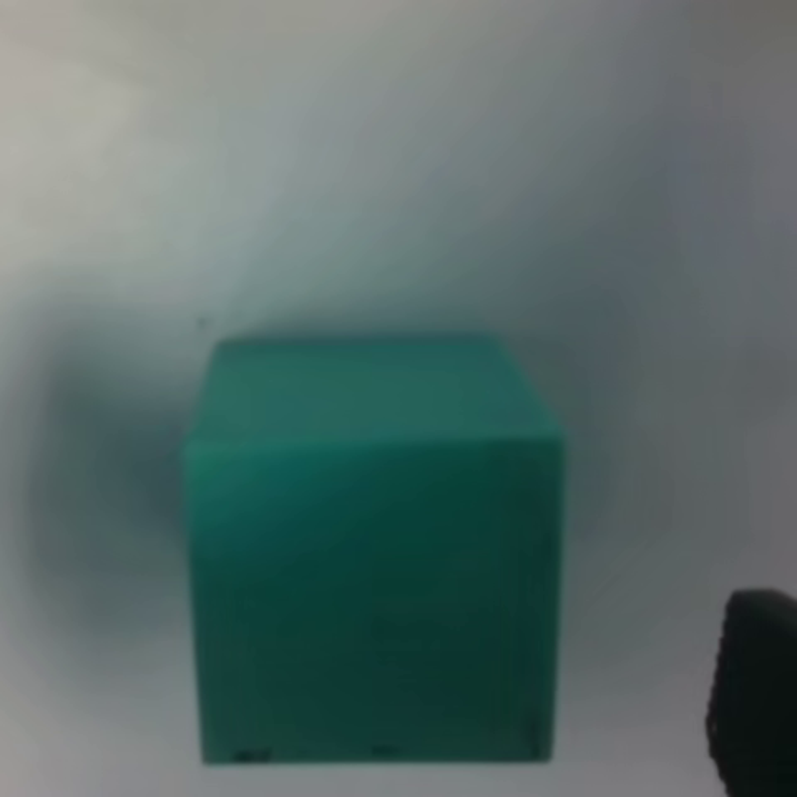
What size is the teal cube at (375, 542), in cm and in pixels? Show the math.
Actual size: about 5.3 cm
Edges: (373, 335), (378, 763)
Size in the image = sqrt((378 - 373)^2 + (763 - 335)^2) = 428 px
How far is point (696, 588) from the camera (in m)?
0.143
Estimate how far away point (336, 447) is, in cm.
10.2
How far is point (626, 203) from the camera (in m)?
0.128
